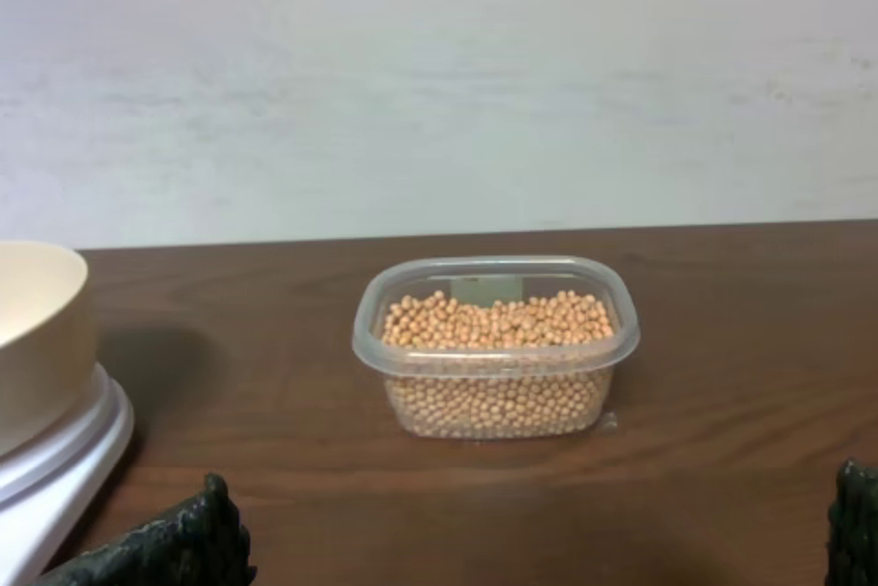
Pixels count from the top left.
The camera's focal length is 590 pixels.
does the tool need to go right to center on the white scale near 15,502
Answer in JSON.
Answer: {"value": false}
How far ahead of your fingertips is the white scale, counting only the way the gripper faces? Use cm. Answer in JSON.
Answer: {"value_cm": 14.6}
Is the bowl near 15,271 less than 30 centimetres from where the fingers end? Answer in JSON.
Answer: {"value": false}
